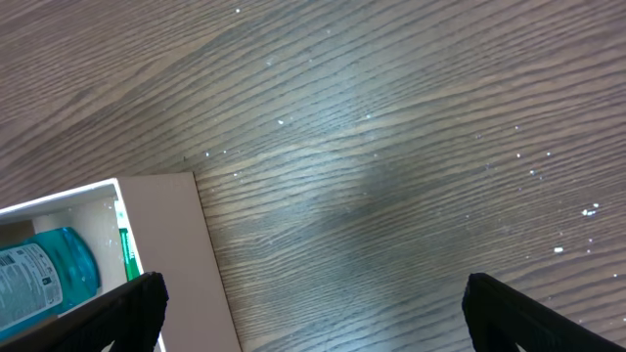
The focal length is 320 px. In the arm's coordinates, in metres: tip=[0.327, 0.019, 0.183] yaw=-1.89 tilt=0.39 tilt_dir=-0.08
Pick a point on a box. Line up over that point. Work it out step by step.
Box: pixel (157, 199)
Where the gripper would land: (332, 203)
Error right in the picture ≈ -0.128 m
Error up in the picture ≈ 0.009 m
Picture right, in the arm's axes = (cos(yaw), sin(yaw)) = (cos(-1.89), sin(-1.89)) = (-0.314, -0.949)
Picture up, in the arm's axes = (-sin(yaw), cos(yaw)) = (0.949, -0.314)
Move = error right · picture right + error up · picture up = -0.128 · (-0.314, -0.949) + 0.009 · (0.949, -0.314) = (0.049, 0.119) m
Target = tip + move = (0.327, 0.019) + (0.049, 0.119) = (0.376, 0.138) m
Distance to move = √(0.049² + 0.119²) = 0.129 m
Lined up before moving (within 0.02 m)? 0.129 ≥ 0.02, so no
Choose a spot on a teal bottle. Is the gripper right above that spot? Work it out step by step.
Teal bottle: pixel (49, 268)
Where the gripper would land: (332, 203)
Error right in the picture ≈ -0.243 m
Error up in the picture ≈ -0.055 m
Picture right, in the arm's axes = (cos(yaw), sin(yaw)) = (cos(-1.89), sin(-1.89)) = (-0.314, -0.949)
Picture up, in the arm's axes = (-sin(yaw), cos(yaw)) = (0.949, -0.314)
Move = error right · picture right + error up · picture up = -0.243 · (-0.314, -0.949) + (-0.055) · (0.949, -0.314) = (0.024, 0.248) m
Target = tip + move = (0.327, 0.019) + (0.024, 0.248) = (0.351, 0.267) m
Distance to move = √(0.024² + 0.248²) = 0.249 m
Lined up (within 0.02 m)? 0.249 ≥ 0.02, so no
